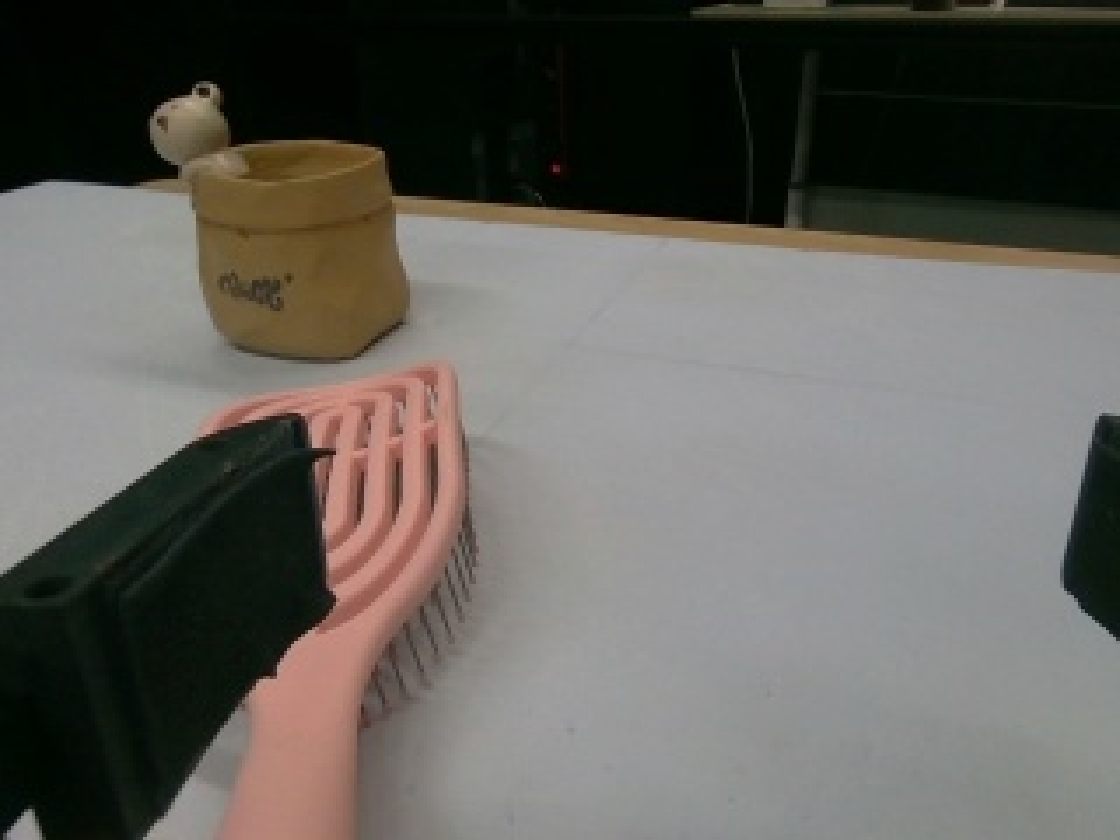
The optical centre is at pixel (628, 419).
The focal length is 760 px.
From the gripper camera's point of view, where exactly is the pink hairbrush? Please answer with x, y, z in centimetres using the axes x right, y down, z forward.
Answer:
(-5.6, 2.5, 17.7)
